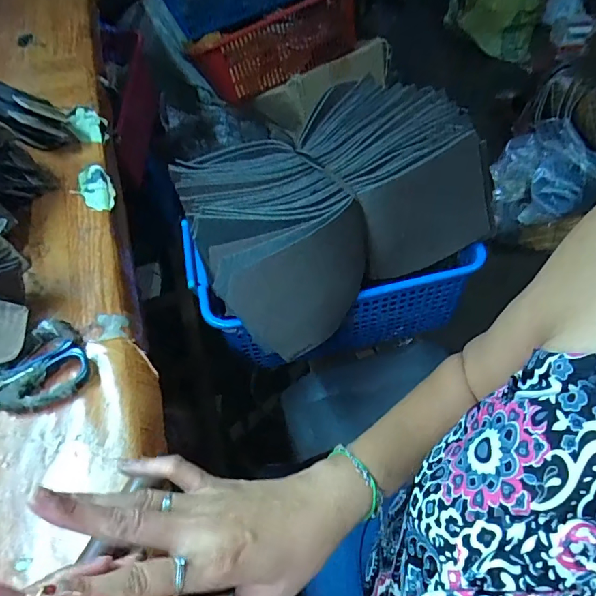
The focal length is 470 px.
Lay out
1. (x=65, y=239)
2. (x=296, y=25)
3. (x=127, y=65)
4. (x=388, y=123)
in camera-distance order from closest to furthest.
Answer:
(x=65, y=239) → (x=388, y=123) → (x=127, y=65) → (x=296, y=25)

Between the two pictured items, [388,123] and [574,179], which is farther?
[574,179]

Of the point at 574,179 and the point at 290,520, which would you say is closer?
the point at 290,520

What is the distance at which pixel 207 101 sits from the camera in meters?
1.72

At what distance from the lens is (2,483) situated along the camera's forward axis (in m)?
0.39

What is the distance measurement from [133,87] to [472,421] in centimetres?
141.7

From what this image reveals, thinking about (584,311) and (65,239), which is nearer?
(584,311)

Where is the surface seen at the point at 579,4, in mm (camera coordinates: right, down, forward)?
(1321, -1364, 2270)

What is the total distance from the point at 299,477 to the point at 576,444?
180mm

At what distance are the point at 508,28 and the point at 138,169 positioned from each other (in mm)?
1862

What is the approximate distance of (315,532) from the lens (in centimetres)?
28.4

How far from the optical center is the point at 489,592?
219 millimetres

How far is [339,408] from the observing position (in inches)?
29.15

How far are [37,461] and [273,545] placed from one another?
0.804 feet

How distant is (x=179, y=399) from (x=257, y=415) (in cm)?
20.9

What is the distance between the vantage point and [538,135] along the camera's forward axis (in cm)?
155.3

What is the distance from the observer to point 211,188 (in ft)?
2.30

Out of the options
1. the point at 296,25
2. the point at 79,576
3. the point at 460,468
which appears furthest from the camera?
the point at 296,25

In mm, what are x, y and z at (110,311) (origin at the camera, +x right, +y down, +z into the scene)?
(-198, 17, 506)

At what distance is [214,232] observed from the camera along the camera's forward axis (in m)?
0.59

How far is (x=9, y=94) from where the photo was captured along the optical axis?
0.66 m

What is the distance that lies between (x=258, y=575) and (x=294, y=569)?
25 millimetres

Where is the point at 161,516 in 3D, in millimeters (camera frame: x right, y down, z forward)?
(-79, 128, 267)
